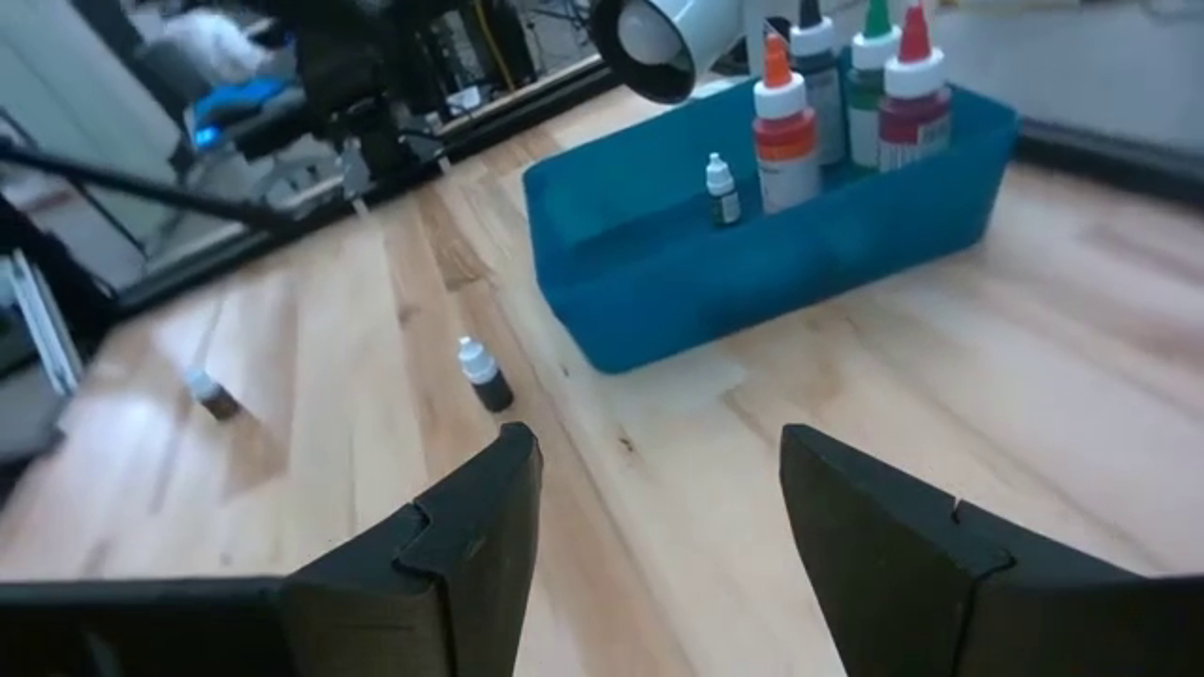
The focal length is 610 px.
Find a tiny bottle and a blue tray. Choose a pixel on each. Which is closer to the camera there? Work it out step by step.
Tiny bottle: pixel (478, 365), depth ≈ 33.9 cm
Blue tray: pixel (659, 281), depth ≈ 30.5 cm
Compare the depths: 30.5 < 33.9
Answer: blue tray
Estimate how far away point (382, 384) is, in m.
0.420
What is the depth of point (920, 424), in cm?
26.4
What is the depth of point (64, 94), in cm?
362.5
